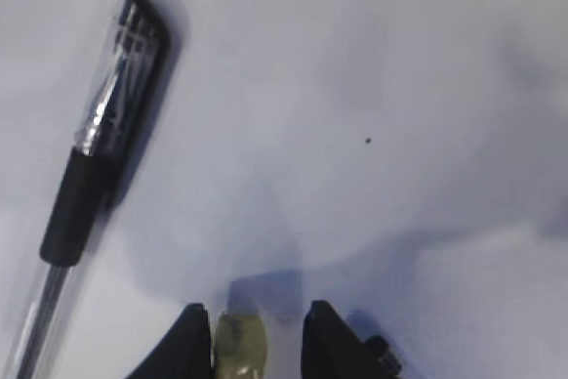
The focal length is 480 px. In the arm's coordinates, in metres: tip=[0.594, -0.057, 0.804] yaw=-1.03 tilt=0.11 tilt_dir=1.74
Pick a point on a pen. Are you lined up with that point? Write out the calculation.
Pen: at (137, 48)
Spot straight below the gripper: (253, 316)
Offset right in the picture ≈ -0.027 m
Offset up in the picture ≈ 0.063 m
Picture right, in the arm's axes = (cos(yaw), sin(yaw)) = (cos(-1.03), sin(-1.03)) = (0.515, -0.857)
Picture up, in the arm's axes = (-sin(yaw), cos(yaw)) = (0.857, 0.515)
Move = offset right * picture right + offset up * picture up = -0.027 * (0.515, -0.857) + 0.063 * (0.857, 0.515) = (0.040, 0.056) m
New position = tip + move = (0.594, -0.057) + (0.040, 0.056) = (0.634, -0.001) m
Length of the move = sqrt(0.040^2 + 0.056^2) = 0.069 m
Lined up (within 0.02 m)? 0.069 >= 0.02, so no
